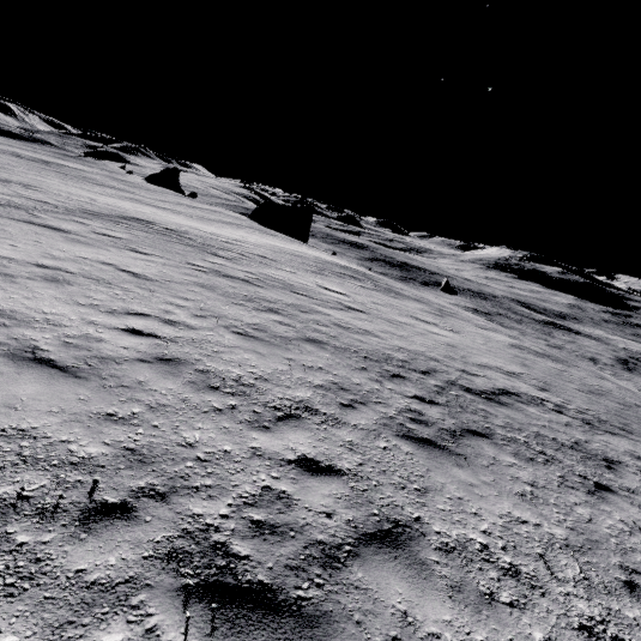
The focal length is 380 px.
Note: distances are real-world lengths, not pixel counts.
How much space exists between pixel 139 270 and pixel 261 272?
6.21 meters

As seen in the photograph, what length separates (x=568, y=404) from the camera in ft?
40.1

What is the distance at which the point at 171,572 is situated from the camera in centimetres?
284

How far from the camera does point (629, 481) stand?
7.73 metres

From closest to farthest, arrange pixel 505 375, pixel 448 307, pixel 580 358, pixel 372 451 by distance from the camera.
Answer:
pixel 372 451 → pixel 505 375 → pixel 448 307 → pixel 580 358

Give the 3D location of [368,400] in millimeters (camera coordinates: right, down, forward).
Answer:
(878, 1502, 7130)

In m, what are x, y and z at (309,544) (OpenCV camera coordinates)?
(-0.11, 2.10, 3.53)

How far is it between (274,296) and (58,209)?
1420 centimetres

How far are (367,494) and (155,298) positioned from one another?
22.3ft

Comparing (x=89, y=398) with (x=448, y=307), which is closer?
(x=89, y=398)

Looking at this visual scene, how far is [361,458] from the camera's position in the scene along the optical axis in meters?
5.20

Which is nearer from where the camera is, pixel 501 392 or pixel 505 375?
pixel 501 392

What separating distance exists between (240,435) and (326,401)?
6.75 ft

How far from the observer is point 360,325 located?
12.8m

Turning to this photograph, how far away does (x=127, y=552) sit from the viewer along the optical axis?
2861mm

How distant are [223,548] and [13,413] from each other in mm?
2672

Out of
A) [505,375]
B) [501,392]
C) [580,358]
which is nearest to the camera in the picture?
[501,392]

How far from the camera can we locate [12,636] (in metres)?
2.14

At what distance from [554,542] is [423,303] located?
22.0m

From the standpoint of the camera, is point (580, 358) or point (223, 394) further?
point (580, 358)

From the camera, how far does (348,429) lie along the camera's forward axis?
19.1ft

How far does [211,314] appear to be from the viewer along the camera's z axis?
905 cm

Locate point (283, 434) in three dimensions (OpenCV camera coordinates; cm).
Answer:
(-51, 155, 512)
